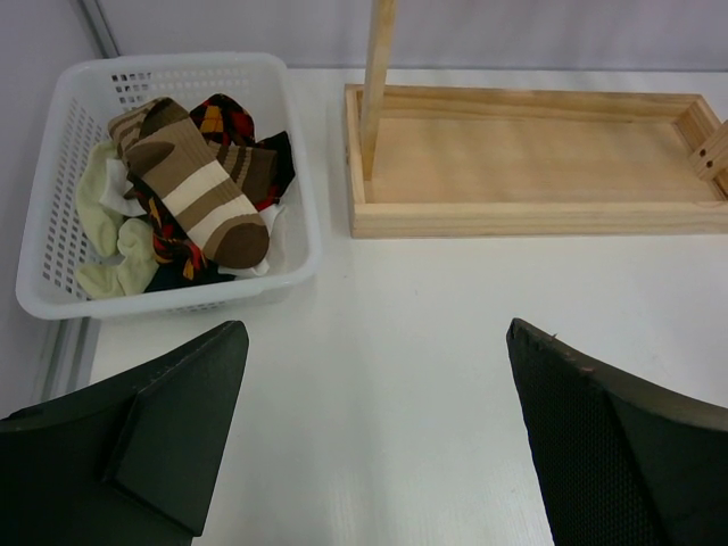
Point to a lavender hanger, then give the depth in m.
Not found.

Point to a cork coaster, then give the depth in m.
Not in this picture.

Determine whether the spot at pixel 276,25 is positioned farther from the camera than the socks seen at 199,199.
Yes.

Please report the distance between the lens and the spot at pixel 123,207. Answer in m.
About 0.498 meters.

